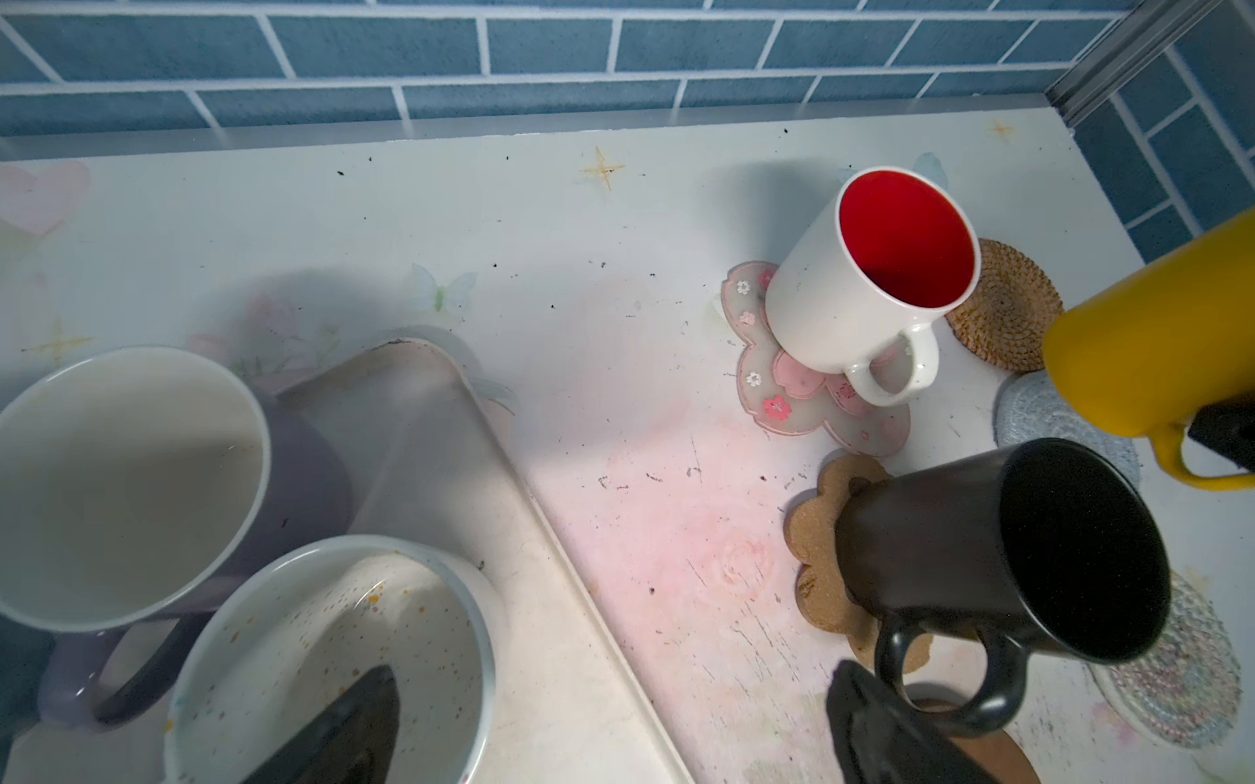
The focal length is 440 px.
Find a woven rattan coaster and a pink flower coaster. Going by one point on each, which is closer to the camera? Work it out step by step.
Woven rattan coaster: pixel (1004, 319), depth ≈ 33.5 cm
Pink flower coaster: pixel (795, 398), depth ≈ 28.8 cm
Compare the depths: 28.8 < 33.5
Closer: pink flower coaster
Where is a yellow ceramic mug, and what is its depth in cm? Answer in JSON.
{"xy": [1131, 352], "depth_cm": 23.5}
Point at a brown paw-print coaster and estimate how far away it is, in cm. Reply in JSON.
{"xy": [825, 605], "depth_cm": 25.2}
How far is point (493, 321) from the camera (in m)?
0.271
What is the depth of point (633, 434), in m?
0.266
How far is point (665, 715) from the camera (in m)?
0.228
